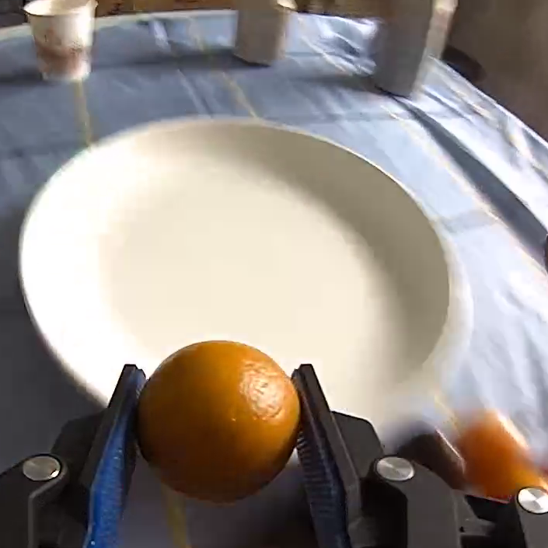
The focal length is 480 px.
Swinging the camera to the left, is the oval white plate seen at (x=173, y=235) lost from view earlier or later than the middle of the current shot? Later
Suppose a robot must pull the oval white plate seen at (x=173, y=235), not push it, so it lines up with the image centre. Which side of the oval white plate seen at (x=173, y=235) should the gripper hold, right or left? Right
